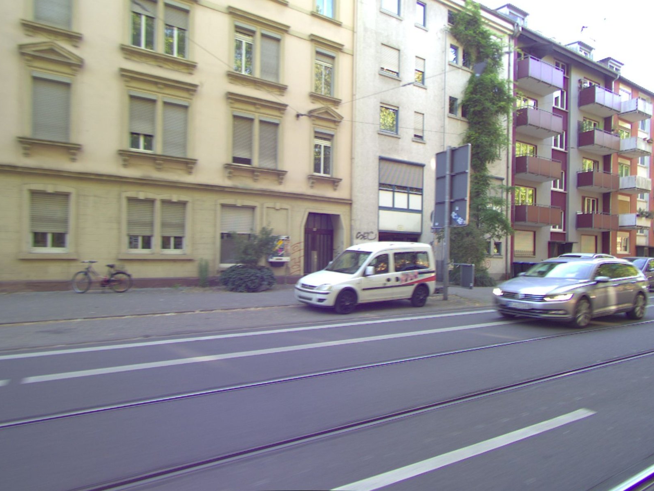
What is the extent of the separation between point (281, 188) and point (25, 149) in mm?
8636

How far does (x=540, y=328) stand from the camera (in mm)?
8289

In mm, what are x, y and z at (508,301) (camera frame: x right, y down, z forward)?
(4257, 1265, 9690)

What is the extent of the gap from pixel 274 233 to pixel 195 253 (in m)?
3.12

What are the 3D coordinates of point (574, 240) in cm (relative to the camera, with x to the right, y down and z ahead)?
(1789, -36, 2999)

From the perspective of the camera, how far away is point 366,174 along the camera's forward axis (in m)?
18.9

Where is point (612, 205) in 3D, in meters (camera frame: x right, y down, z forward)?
(21.17, -2.83, 30.95)

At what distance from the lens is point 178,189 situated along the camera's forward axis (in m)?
14.2

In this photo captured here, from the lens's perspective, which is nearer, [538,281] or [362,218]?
[538,281]

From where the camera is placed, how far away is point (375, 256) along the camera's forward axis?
498 inches

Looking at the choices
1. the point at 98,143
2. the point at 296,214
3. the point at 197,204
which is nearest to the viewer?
the point at 98,143

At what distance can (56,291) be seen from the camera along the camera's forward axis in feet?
37.2

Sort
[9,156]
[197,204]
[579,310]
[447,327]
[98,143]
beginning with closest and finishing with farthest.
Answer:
1. [447,327]
2. [579,310]
3. [9,156]
4. [98,143]
5. [197,204]

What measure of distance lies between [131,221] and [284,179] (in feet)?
20.1

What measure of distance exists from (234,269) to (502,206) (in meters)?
18.0

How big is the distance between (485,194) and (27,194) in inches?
808

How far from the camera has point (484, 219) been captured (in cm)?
2126

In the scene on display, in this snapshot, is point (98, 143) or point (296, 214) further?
point (296, 214)

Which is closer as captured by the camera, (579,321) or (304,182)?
(579,321)

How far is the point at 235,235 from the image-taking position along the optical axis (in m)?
14.2

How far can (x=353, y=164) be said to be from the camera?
18481mm

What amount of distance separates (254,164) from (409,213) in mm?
8626

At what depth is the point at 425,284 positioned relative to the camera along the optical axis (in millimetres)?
11731
